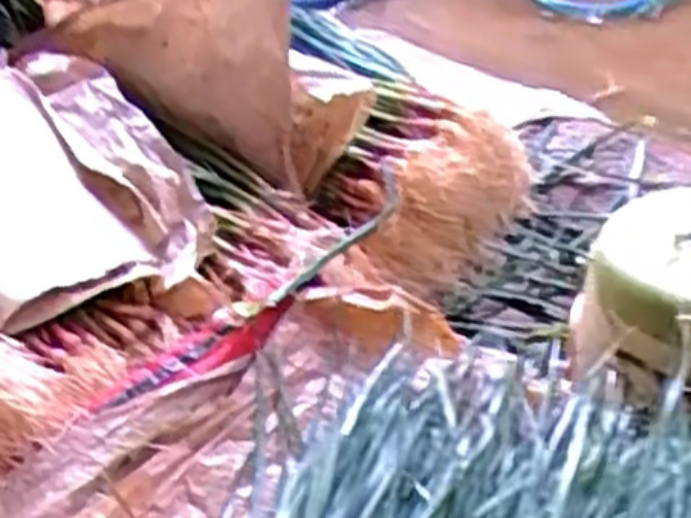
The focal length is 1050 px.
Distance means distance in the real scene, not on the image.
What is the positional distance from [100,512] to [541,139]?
0.89m

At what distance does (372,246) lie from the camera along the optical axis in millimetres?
1282

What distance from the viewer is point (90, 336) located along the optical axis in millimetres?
1025

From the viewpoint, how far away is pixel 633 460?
0.87 metres

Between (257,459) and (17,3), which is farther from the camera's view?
(17,3)

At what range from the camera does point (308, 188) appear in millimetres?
1381

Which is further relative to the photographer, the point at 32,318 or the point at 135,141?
the point at 135,141

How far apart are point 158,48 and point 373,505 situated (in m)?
0.79

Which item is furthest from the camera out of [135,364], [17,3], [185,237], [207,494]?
[17,3]

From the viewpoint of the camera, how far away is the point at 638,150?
1.42 m

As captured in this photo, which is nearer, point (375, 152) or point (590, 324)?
point (590, 324)

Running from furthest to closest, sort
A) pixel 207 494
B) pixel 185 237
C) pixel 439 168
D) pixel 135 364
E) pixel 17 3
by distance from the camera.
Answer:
pixel 17 3
pixel 439 168
pixel 185 237
pixel 135 364
pixel 207 494

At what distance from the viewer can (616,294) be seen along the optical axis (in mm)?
1051

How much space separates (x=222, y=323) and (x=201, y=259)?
0.11 metres

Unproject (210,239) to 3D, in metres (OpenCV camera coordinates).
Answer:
(-0.148, -0.022, 1.146)

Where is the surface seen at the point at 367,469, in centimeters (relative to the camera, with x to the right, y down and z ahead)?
(1.9, 18.6, 91.5)

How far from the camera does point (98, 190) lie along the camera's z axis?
3.913 feet

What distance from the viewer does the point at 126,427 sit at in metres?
0.95

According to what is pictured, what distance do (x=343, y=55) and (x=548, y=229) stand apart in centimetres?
40.8

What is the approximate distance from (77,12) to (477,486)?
95.3cm

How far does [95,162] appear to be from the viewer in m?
1.22

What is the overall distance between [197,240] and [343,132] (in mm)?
267

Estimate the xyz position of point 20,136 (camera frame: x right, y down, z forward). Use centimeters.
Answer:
(-39.4, -14.8, 127.7)
